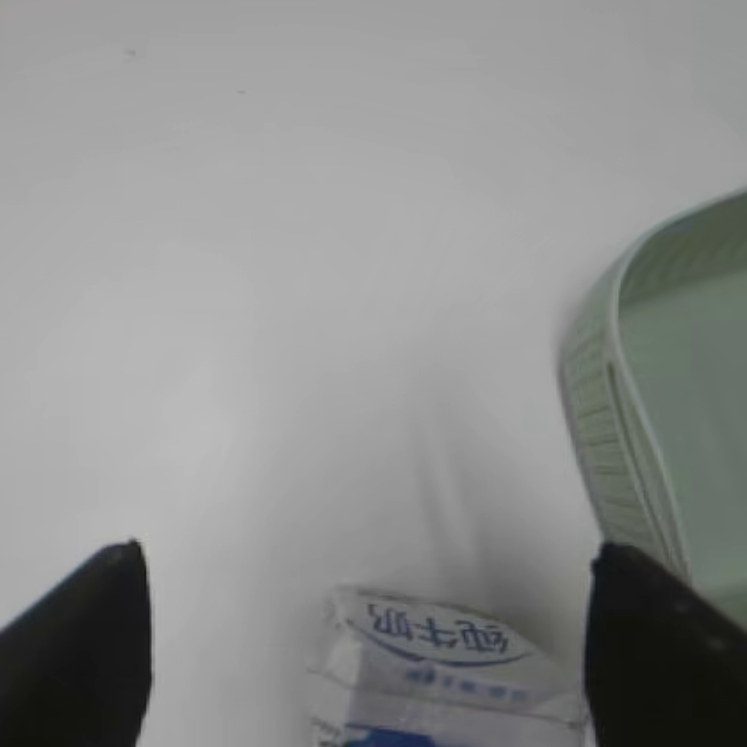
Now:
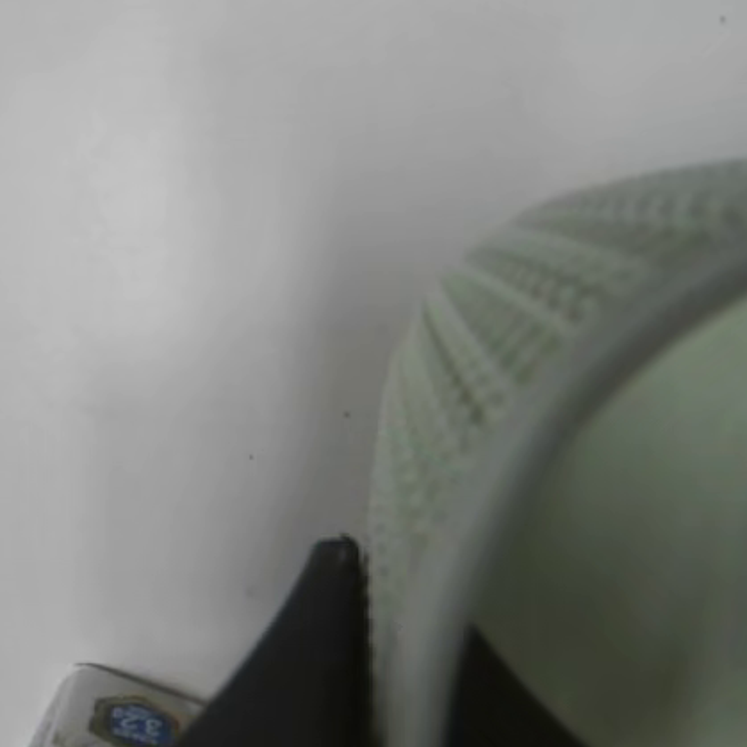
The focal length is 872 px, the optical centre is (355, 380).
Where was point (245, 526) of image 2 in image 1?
[421, 464]
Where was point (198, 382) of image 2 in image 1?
[370, 378]
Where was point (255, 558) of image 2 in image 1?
[433, 485]
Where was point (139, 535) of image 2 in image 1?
[357, 485]
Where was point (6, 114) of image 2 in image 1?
[231, 252]
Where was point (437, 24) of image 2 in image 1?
[453, 147]
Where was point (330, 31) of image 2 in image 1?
[396, 165]
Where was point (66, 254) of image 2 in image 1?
[278, 320]
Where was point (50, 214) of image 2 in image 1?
[264, 300]
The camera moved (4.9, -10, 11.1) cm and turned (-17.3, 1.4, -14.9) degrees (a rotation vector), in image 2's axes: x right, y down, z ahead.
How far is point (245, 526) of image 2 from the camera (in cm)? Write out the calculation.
Match in image 1: (421, 464)
Lens distortion: small
Without the rotation = (421, 464) rotated by (17.3, -1.4, 14.9) degrees = (411, 213)
Shift in y = 213 - 526 = -313 px
Pixels from centre = 213 - 380 = -167 px
Depth = (focal length * move down - pixels from centre * move ahead) / shift = (872 * (-10) - (-167) * 11.1) / (-313) = (-8720 - (-1853.7)) / (-313) = -6866.3 / (-313) = 21.9 cm
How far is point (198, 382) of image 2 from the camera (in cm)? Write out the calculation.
Match in image 1: (370, 378)
Lens distortion: small
Without the rotation = (370, 378) rotated by (17.3, -1.4, 14.9) degrees = (384, 111)
Shift in y = 111 - 382 = -271 px
Pixels from centre = 111 - 380 = -269 px
Depth = (focal length * move down - pixels from centre * move ahead) / shift = (872 * (-10) - (-269) * 11.1) / (-271) = (-8720 - (-2985.9)) / (-271) = -5734.1 / (-271) = 21.2 cm
